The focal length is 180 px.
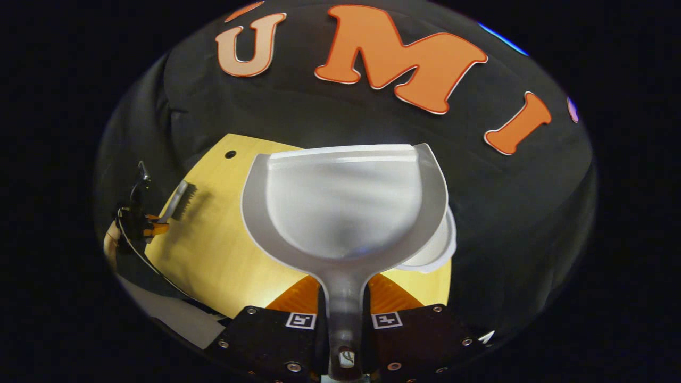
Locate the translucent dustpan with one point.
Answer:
(343, 207)

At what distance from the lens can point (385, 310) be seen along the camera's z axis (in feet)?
0.245

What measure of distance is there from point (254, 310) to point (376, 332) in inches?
2.36

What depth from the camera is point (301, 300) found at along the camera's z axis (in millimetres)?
86

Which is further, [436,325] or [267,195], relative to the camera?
[267,195]

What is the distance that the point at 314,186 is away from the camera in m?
0.166

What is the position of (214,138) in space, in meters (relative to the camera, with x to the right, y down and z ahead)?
(-0.490, -0.318, 0.520)

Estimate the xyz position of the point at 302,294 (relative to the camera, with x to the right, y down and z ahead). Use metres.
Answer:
(-0.021, 0.059, 0.093)

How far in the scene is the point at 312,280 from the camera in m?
0.112

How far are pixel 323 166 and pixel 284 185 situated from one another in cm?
4.4

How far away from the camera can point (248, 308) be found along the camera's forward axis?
0.067m

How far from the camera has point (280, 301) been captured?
0.084m

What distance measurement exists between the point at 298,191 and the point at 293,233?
0.046 meters

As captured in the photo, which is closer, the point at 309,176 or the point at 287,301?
the point at 287,301

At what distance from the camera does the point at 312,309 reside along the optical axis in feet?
0.253

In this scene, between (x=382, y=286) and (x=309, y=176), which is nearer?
(x=382, y=286)

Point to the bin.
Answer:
(436, 255)

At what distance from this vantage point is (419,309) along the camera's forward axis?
0.066 meters

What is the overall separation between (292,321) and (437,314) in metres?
0.068
